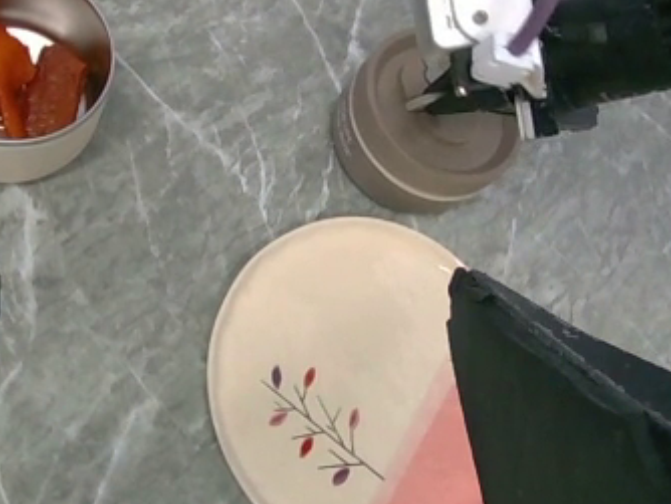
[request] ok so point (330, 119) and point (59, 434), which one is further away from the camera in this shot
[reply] Point (330, 119)
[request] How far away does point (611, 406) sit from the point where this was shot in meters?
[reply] 0.089 meters
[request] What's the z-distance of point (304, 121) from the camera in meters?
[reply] 0.542 meters
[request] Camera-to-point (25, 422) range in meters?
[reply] 0.413 meters
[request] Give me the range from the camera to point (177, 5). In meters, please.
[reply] 0.530 meters
